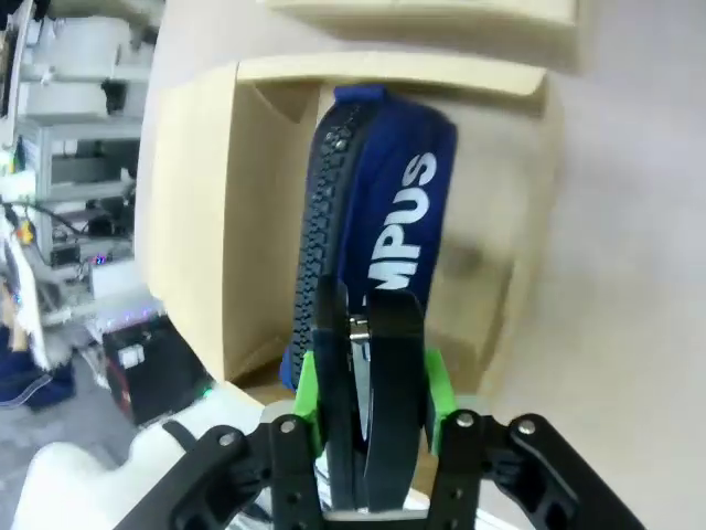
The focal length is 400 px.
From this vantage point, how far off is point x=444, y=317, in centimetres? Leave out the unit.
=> 27.2
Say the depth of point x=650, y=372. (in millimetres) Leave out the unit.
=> 198
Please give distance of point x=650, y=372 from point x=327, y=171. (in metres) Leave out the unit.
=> 0.233
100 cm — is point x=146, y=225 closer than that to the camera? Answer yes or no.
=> yes
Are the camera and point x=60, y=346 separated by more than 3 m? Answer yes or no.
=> no
